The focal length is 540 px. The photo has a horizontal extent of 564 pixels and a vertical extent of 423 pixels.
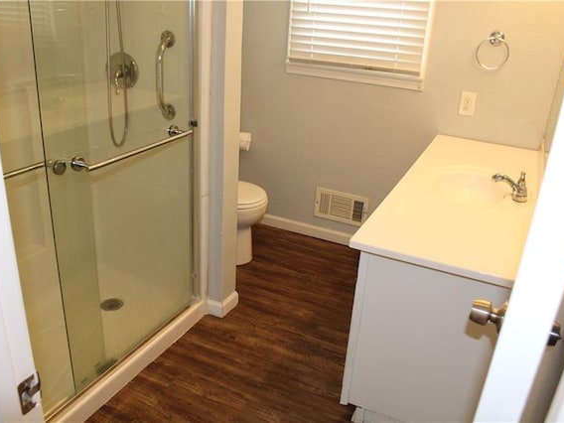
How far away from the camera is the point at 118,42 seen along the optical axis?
2294mm

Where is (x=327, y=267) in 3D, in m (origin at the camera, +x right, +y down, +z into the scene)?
(0.28, 0.34, 3.33)

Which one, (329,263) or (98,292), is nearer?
(98,292)

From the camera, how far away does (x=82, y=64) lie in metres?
2.05

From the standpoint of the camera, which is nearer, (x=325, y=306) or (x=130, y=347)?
(x=130, y=347)

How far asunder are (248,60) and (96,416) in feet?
7.58

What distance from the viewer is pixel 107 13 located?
2227 mm

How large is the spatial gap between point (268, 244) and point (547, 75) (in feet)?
6.15

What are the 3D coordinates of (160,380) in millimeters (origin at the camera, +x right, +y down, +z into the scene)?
(-521, 725, 2322)

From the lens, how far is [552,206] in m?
0.61

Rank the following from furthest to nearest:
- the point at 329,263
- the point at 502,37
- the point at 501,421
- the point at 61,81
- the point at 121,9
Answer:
the point at 329,263 > the point at 502,37 > the point at 121,9 > the point at 61,81 > the point at 501,421

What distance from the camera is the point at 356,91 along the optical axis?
325 centimetres

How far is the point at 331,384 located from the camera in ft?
7.77

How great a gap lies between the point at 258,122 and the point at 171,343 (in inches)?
64.8

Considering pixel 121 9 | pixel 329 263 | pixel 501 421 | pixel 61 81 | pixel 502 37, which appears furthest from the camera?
pixel 329 263

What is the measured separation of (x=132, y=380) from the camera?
2.31m

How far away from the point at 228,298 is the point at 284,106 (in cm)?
134

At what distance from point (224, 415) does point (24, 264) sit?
3.17 ft

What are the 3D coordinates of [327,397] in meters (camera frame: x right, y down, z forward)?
(0.19, 0.78, 2.29)

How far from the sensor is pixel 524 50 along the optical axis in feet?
9.16

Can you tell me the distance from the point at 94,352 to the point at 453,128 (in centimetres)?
220

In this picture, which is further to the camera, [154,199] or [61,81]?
[154,199]

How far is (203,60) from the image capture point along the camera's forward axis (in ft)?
7.63
